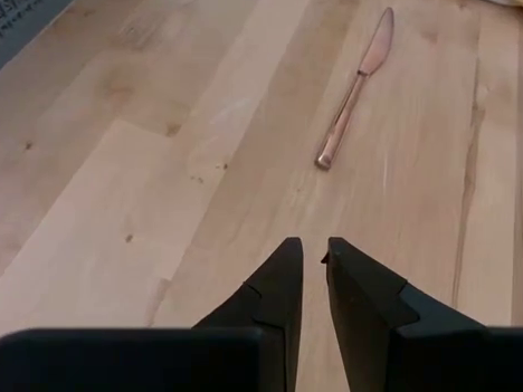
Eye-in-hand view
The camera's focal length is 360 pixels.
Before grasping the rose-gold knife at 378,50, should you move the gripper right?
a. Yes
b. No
a

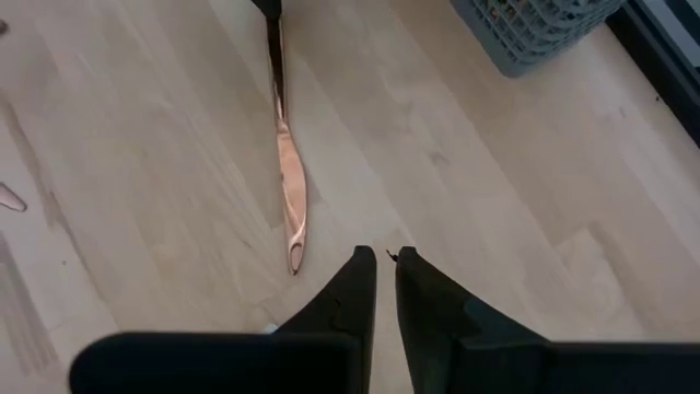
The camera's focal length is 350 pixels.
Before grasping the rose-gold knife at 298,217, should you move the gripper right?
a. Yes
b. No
b

